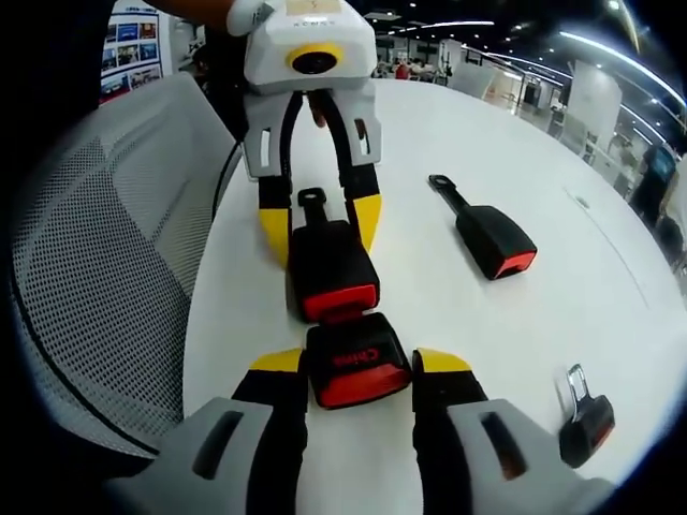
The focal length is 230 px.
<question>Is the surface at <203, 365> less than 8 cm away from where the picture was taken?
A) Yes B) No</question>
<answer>B</answer>
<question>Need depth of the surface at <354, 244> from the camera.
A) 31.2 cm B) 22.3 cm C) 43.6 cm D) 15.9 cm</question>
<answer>D</answer>
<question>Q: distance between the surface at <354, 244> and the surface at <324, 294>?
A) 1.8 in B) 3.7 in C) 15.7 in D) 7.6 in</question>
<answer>A</answer>
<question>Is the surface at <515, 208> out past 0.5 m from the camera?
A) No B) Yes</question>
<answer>A</answer>
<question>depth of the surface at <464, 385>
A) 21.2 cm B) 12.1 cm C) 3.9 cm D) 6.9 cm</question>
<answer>D</answer>
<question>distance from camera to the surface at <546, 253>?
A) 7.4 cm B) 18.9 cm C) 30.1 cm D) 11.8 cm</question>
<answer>B</answer>
